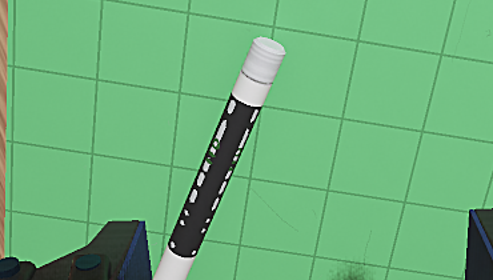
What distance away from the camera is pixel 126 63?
0.22 m

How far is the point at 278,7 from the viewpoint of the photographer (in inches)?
8.27

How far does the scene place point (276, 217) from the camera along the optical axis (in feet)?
0.79

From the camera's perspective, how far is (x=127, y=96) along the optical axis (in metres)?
0.23

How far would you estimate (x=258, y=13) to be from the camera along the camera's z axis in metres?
0.21

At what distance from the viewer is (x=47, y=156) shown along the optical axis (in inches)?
9.38

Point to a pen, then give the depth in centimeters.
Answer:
(216, 170), 22.3 centimeters

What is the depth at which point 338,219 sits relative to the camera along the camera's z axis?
239 millimetres

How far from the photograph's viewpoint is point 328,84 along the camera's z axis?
21.9 centimetres
